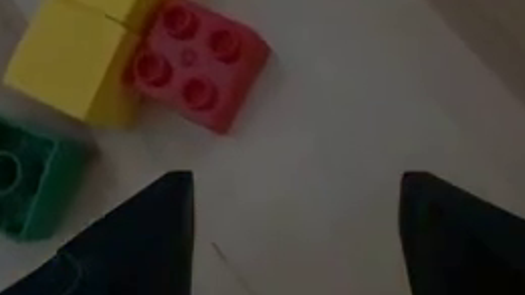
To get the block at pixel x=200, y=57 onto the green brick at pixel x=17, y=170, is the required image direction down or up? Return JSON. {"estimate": "down"}
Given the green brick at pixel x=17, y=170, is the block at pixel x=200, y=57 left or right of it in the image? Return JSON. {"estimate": "right"}
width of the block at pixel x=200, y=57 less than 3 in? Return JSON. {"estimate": true}
